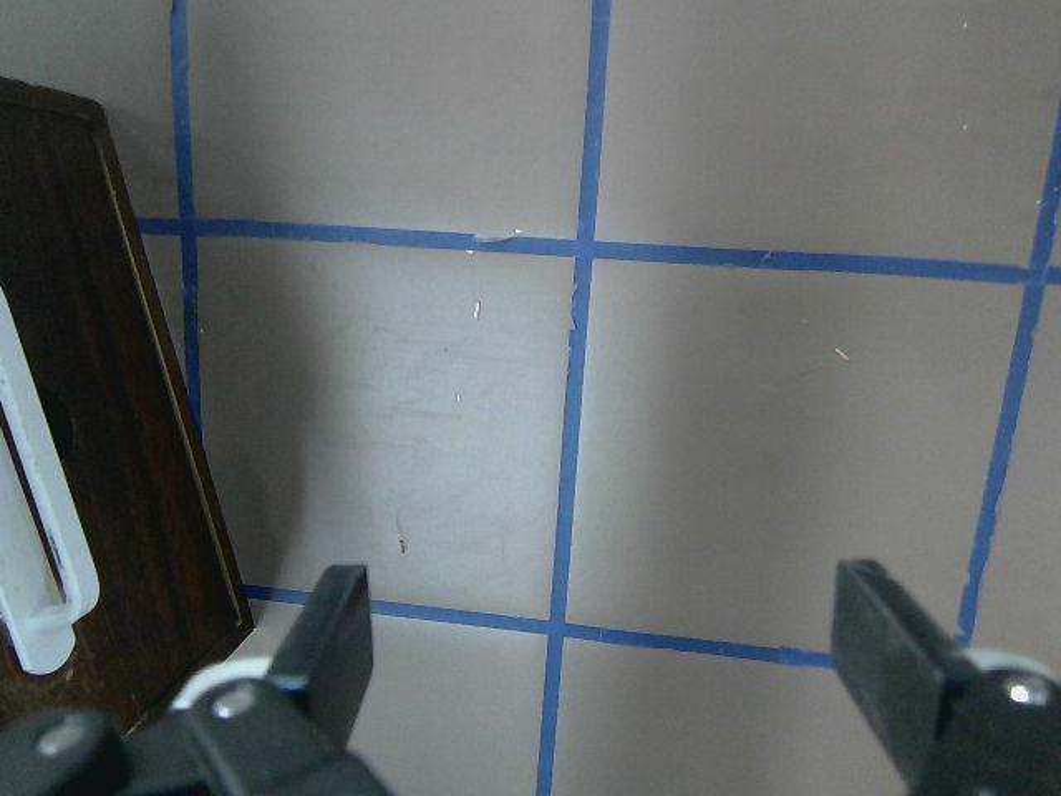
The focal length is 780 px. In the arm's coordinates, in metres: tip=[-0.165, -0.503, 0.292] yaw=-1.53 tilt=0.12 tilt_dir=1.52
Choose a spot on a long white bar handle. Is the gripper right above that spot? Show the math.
Long white bar handle: at (38, 617)
Going straight down, the gripper lands at: (634, 363)
Gap right in the picture ≈ -0.254 m
Gap up in the picture ≈ -0.088 m
Picture right, in the arm's axes = (cos(yaw), sin(yaw)) = (cos(-1.53), sin(-1.53)) = (0.041, -0.999)
Picture up, in the arm's axes = (-sin(yaw), cos(yaw)) = (0.999, 0.041)
Move = gap right * picture right + gap up * picture up = -0.254 * (0.041, -0.999) + (-0.088) * (0.999, 0.041) = (-0.098, 0.250) m
Goal = tip + move = (-0.165, -0.503) + (-0.098, 0.250) = (-0.263, -0.253) m
Distance to move = sqrt((-0.098)^2 + 0.250^2) = 0.269 m
Lined up (within 0.02 m)? 0.269 >= 0.02, so no
